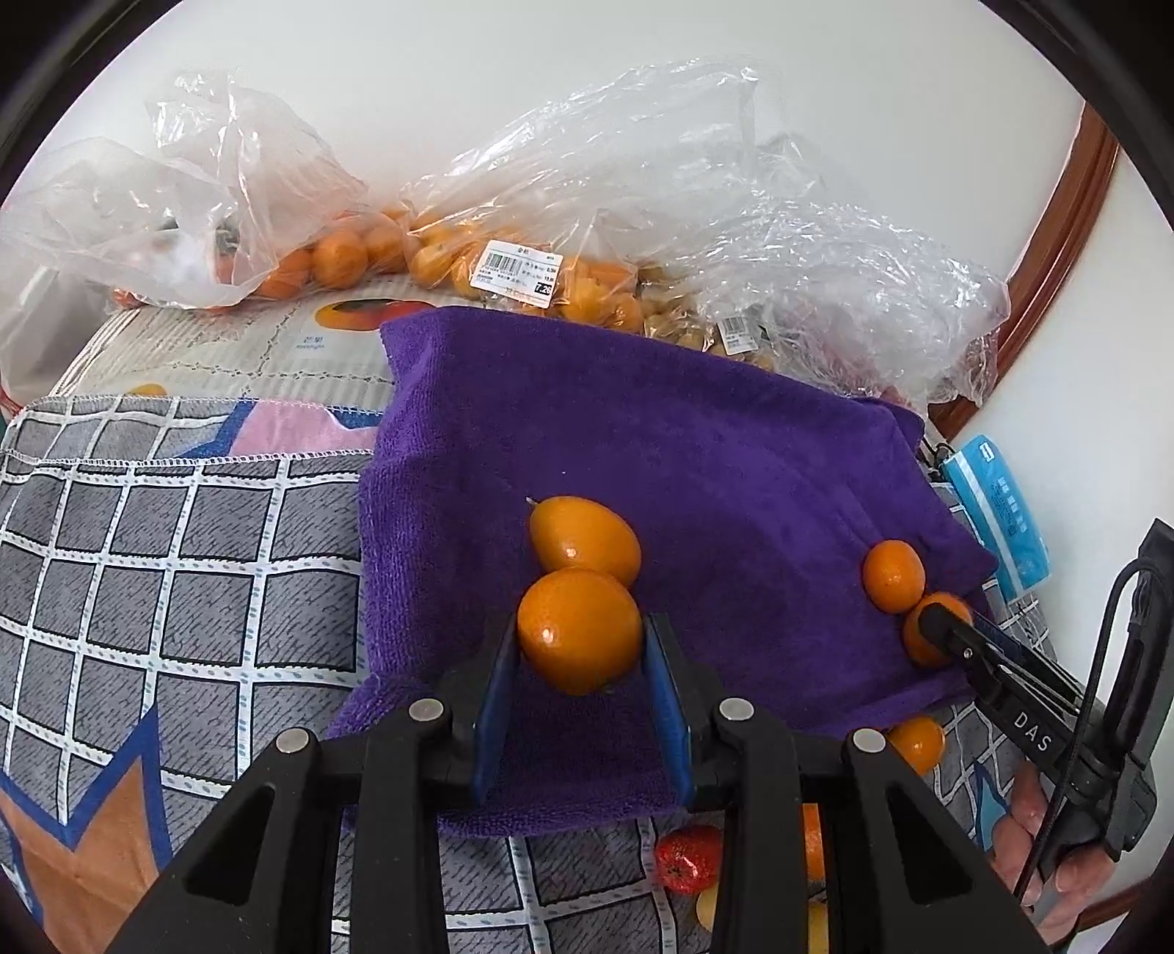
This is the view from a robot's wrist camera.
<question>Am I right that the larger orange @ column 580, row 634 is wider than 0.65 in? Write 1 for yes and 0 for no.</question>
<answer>1</answer>
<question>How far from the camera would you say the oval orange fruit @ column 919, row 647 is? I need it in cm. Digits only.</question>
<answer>17.6</answer>
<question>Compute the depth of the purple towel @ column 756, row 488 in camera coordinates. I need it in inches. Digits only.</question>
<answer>8.9</answer>
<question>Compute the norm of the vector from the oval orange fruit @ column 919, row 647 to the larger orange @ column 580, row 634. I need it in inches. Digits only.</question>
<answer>7.7</answer>
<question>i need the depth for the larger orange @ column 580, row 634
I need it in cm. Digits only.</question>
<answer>10.1</answer>
